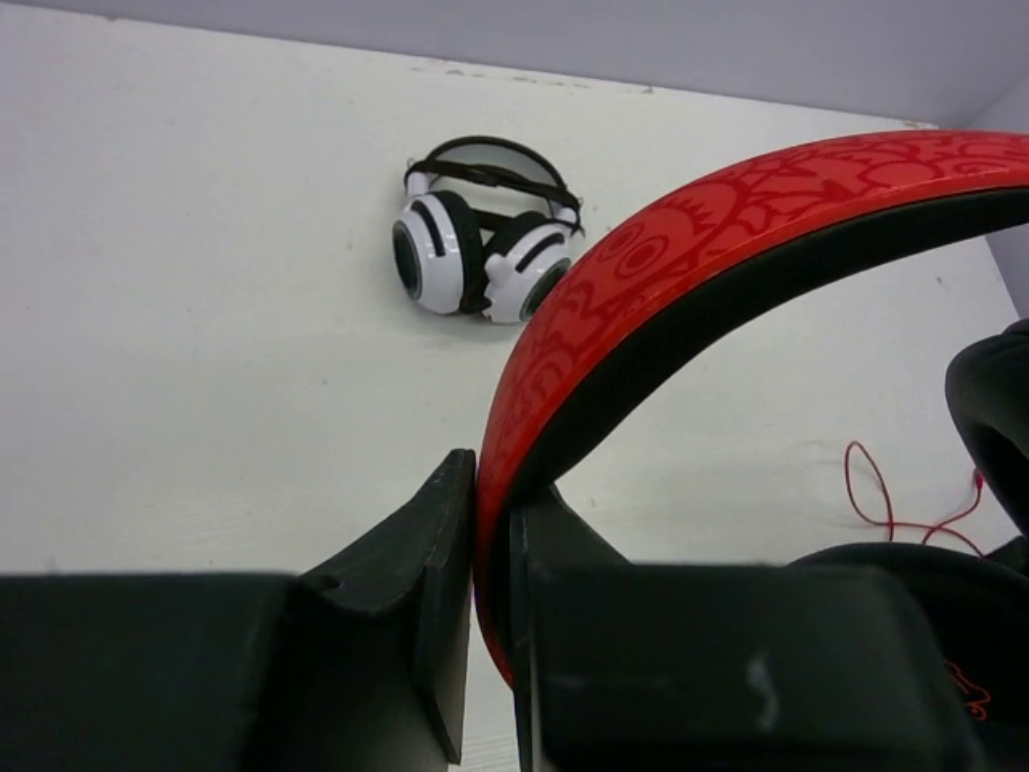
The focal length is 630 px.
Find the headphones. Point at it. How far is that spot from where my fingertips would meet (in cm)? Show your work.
Where the fingertips would meet: pixel (494, 463), depth ≈ 14.9 cm
Headphones: pixel (502, 277), depth ≈ 48.9 cm
Ahead = object depth − fingertip depth = 48.9 − 14.9 = 34.0 cm
Right of the fingertips ≈ -0.7 cm
Down from the fingertips ≈ -10.7 cm
Straight-line distance = √(ahead² + right² + down²) = √(34.0² + (-0.7)² + (-10.7)²) = 35.7 cm
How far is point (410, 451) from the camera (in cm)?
51.1
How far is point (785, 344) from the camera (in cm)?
64.4
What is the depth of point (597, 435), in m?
0.105
